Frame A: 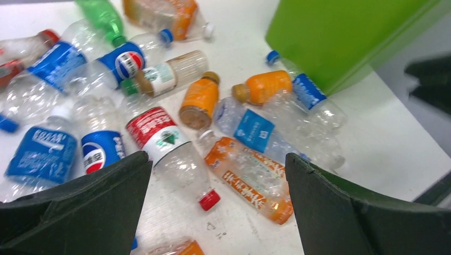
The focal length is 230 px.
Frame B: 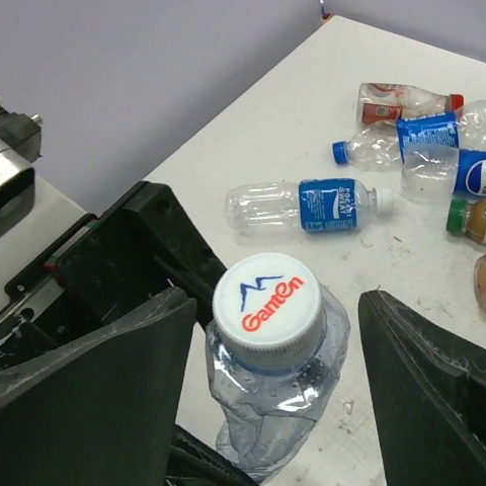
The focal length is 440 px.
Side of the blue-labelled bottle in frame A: left.
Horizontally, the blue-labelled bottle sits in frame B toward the right.
